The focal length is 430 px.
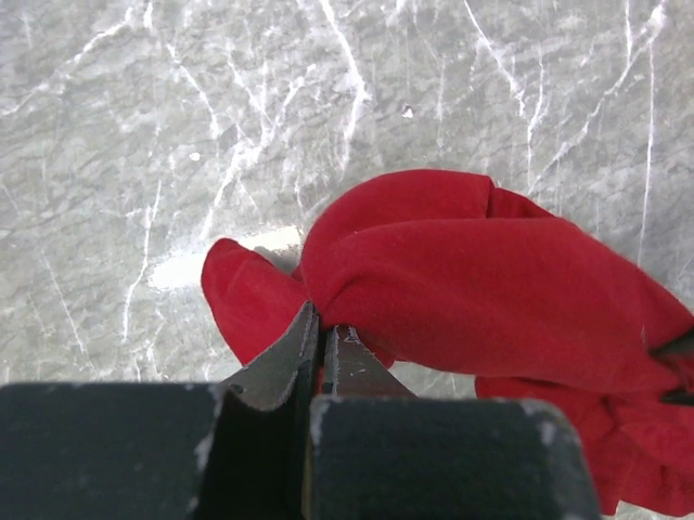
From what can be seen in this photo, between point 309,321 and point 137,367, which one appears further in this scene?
point 137,367

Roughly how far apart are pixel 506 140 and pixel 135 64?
12.25 inches

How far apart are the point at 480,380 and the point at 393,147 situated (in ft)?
0.660

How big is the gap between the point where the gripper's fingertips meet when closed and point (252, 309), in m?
0.128

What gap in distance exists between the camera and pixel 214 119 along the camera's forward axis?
34.3 centimetres

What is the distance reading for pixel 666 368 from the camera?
0.886 ft

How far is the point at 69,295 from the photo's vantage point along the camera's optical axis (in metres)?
0.337

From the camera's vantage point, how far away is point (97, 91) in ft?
1.109

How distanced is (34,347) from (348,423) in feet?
1.303

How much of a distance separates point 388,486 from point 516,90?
389mm

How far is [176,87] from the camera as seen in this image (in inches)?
13.43

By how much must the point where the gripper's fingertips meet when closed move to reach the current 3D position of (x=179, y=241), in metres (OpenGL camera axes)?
(-0.128, 0.035, -0.192)

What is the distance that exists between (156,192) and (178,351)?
13.0 cm

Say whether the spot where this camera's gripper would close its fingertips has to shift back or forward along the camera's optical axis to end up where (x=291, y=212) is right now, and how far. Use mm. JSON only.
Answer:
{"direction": "forward", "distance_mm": 196}

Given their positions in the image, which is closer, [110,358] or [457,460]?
[457,460]

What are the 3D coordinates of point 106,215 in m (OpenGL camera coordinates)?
(-0.192, 0.038, -0.339)

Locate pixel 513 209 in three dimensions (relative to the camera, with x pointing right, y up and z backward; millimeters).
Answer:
(131, 41, -329)

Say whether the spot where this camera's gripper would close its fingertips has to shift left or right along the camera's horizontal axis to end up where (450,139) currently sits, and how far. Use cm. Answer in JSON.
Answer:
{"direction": "right", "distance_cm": 9.3}

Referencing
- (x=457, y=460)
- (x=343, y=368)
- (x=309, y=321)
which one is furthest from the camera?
(x=309, y=321)

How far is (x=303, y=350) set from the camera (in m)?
0.099

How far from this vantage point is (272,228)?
345 millimetres

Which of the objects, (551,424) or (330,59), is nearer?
(551,424)

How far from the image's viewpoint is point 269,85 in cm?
34.5

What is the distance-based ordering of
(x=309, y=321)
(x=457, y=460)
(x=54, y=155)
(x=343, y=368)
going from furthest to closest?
(x=54, y=155), (x=309, y=321), (x=343, y=368), (x=457, y=460)

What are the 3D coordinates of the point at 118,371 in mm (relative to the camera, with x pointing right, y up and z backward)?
(-183, -87, -339)

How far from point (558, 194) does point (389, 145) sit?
0.489 feet

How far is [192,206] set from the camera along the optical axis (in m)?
0.342
